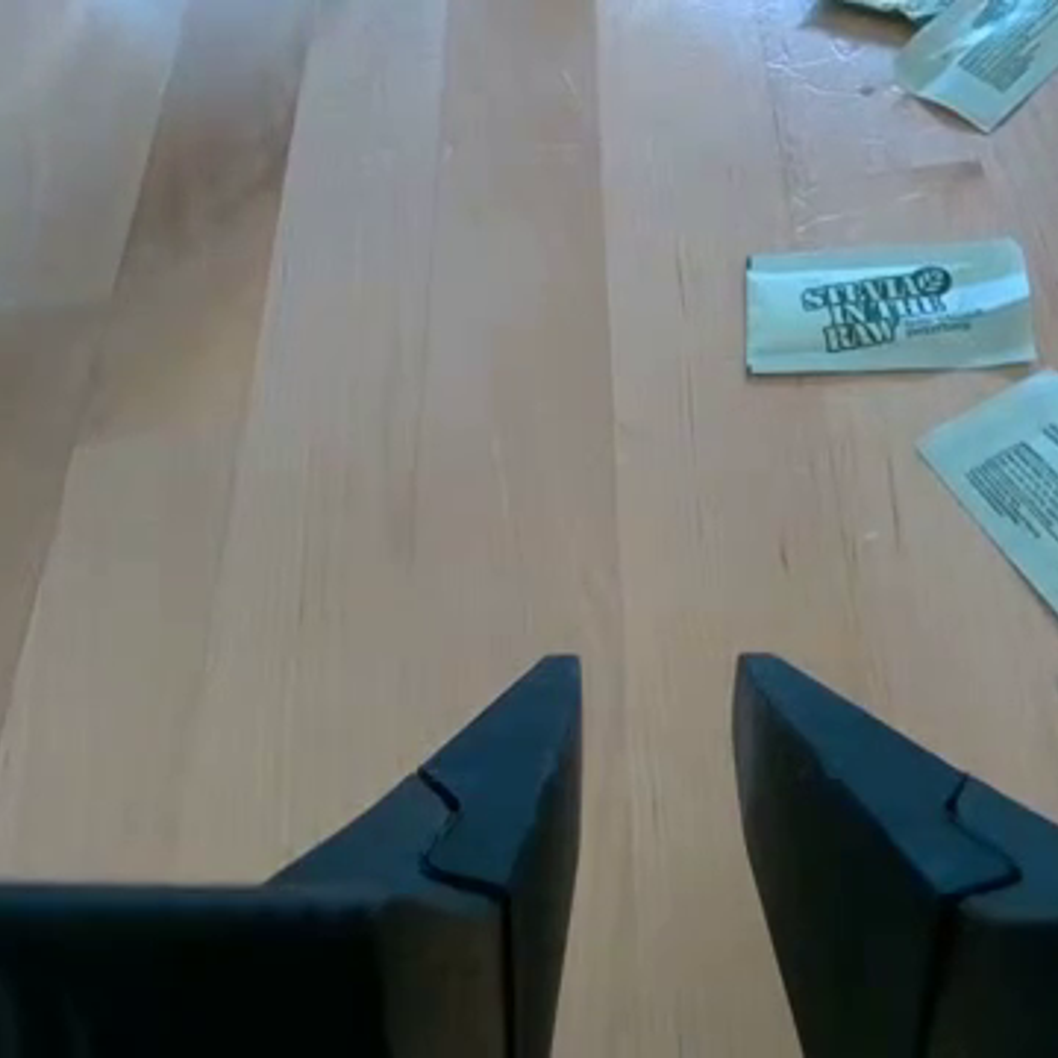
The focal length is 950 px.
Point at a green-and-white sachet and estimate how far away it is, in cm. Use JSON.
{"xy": [877, 307], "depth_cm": 21.9}
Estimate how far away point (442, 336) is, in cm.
24.0
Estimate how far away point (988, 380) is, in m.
0.21
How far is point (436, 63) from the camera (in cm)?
28.9
